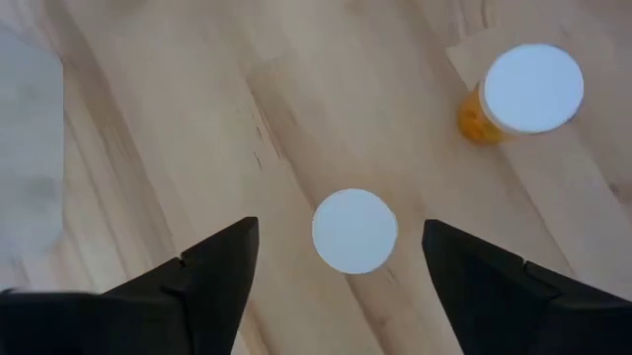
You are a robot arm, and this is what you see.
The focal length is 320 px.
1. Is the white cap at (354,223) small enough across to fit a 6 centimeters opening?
yes
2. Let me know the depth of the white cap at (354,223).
17.3 centimeters
